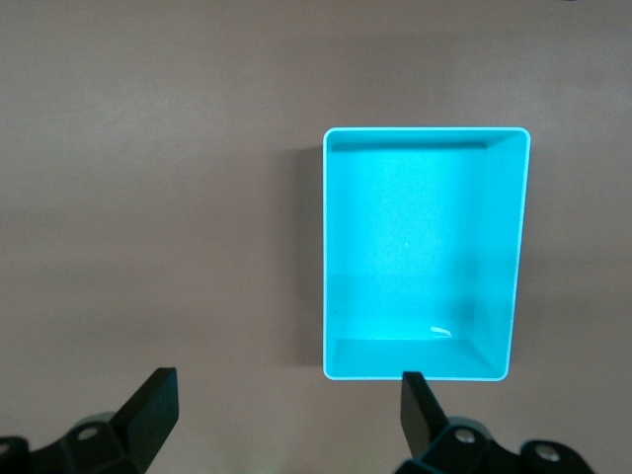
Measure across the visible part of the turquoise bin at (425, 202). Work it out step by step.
Real size ≈ 25.6 cm
Edge pixels: (324, 254), (518, 254)
Size in the image = 518 - 324 = 194 px
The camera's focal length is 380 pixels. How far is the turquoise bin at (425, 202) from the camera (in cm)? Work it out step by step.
Distance = focal length × real size / size in the image = 380 × 25.6 / 194 = 50.1 cm
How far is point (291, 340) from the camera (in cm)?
59.1
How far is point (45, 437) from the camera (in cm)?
63.4
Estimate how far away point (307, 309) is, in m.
0.581
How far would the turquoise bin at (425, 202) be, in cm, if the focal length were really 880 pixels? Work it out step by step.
Distance = focal length × real size / size in the image = 880 × 25.6 / 194 = 116.1 cm
